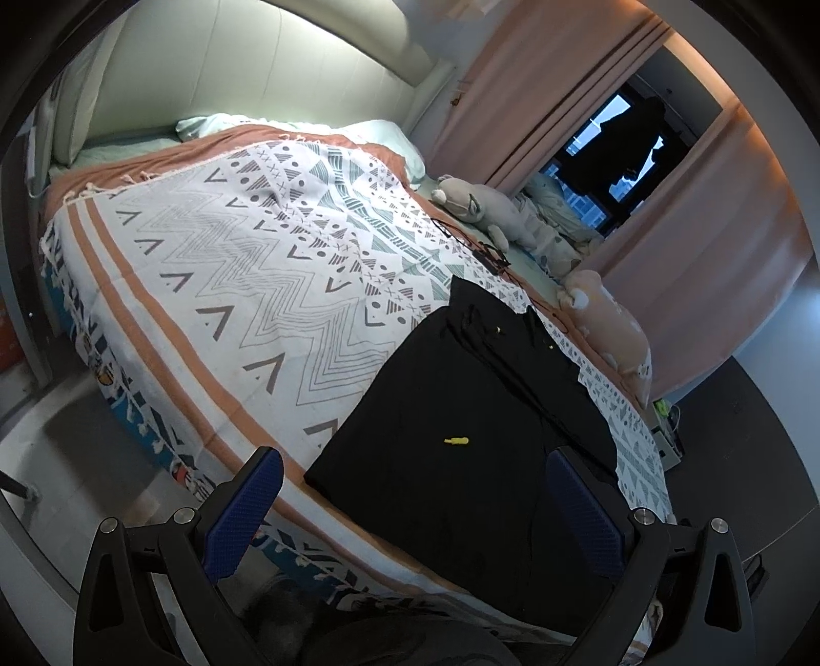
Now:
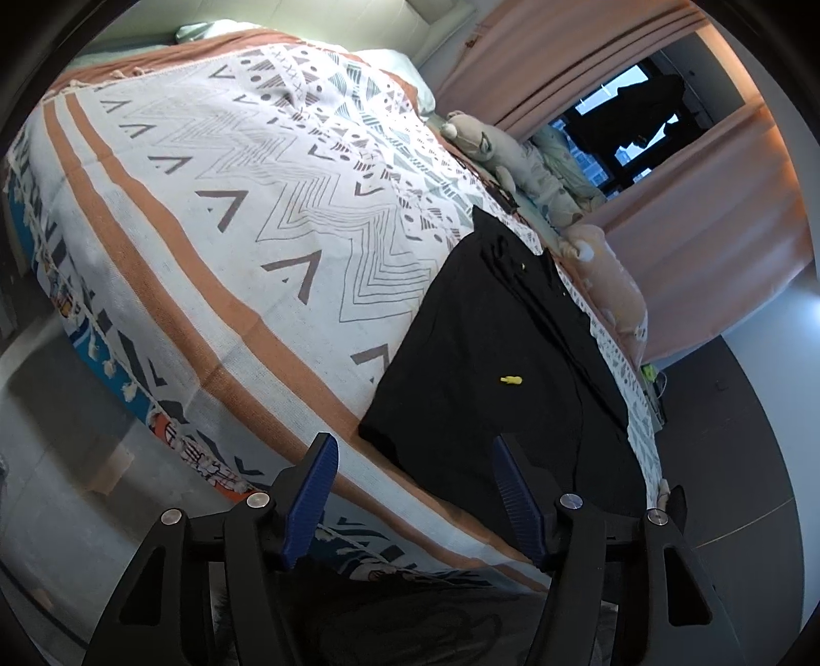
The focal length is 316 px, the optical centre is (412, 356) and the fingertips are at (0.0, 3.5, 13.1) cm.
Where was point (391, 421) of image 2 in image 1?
[332, 475]
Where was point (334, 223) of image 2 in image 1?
[301, 325]
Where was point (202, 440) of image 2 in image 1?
[207, 482]
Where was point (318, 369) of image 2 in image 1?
[278, 438]
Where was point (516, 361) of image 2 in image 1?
[471, 423]
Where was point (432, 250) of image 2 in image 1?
[393, 332]
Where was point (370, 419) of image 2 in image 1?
[313, 474]
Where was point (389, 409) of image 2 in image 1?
[331, 466]
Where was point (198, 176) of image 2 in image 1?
[197, 294]
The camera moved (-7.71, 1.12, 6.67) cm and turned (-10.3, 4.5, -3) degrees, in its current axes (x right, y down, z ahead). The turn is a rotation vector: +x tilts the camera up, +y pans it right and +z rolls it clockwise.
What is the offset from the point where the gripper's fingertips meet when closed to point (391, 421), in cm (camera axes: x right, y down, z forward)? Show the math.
Match in image 1: (332, 475)
Lens distortion: too large to triangulate
Depth ≈ 17.1 cm
Right of the camera = (x - centre x) × depth / focal length = (391 - 412) × 17.1 / 316 = -1.1 cm
Down from the camera = (y - centre y) × depth / focal length = (421 - 356) × 17.1 / 316 = 3.5 cm
Offset = (right, down, depth) - fingertips = (-1.1, 3.5, 17.1) - (0.0, 3.5, 13.1) = (-1.1, 0.0, 4.0) cm
If I closed now, would that point be between the fingertips? no
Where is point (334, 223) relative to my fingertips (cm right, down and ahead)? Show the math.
Match in image 1: (301, 325)
Lens distortion: small
With the camera's turn undone = (301, 325) rotated by (10.3, -4.5, 3) degrees = (271, 257)
Parallax in x = 271 - 334 = -63 px
Pixels from centre = 271 - 412 = -141 px
Depth = (focal length × move right - pixels from centre × move ahead) / parallax = (316 × (-7.71) - (-141) × 6.67) / (-63) = (-2436.36 - (-940.47)) / (-63) = -1495.89 / (-63) = 23.7 cm
Right of the camera ≈ -6.4 cm
Down from the camera ≈ -10.9 cm
Offset = (right, down, depth) - fingertips = (-6.4, -10.9, 23.7) - (0.0, 3.5, 13.1) = (-6.4, -14.4, 10.6) cm
If I closed now, would that point be between the fingertips? no
